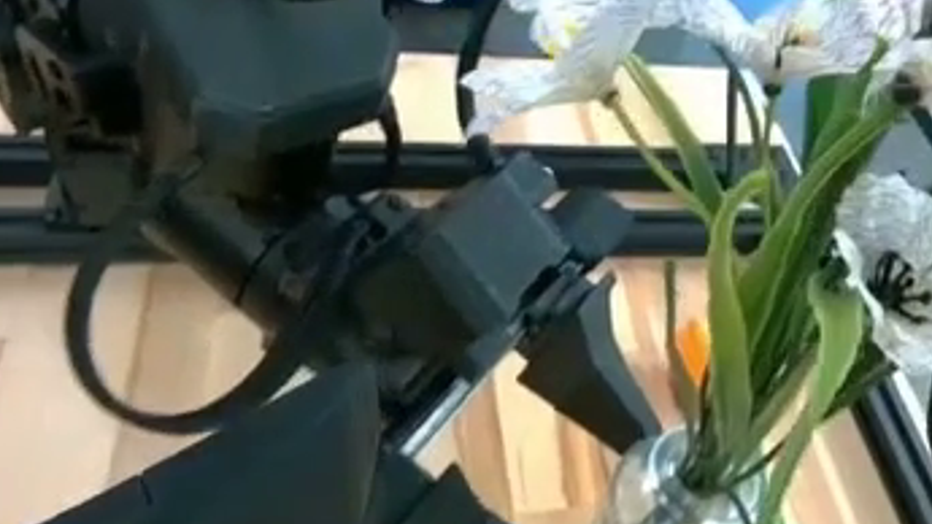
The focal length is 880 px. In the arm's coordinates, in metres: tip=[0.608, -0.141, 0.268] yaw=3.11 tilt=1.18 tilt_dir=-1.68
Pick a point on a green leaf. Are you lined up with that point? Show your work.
Green leaf: pixel (846, 333)
Where the gripper would land, going straight down: below the image
Gap right in the image ≈ 0.031 m
Gap up in the image ≈ 0.025 m
Image right, in the arm's axes = (cos(yaw), sin(yaw)) = (cos(3.11), sin(3.11)) = (-1.000, 0.032)
Image up, in the arm's axes = (-sin(yaw), cos(yaw)) = (-0.032, -1.000)
Move = gap right × image right + gap up × image up = 0.031 × (-1.000, 0.032) + 0.025 × (-0.032, -1.000) = (-0.032, -0.024) m
New position = tip + move = (0.608, -0.141) + (-0.032, -0.024) = (0.576, -0.165) m
Distance to move = √((-0.032)² + (-0.024)²) = 0.040 m
Lined up (within 0.02 m)? 0.040 ≥ 0.02, so no
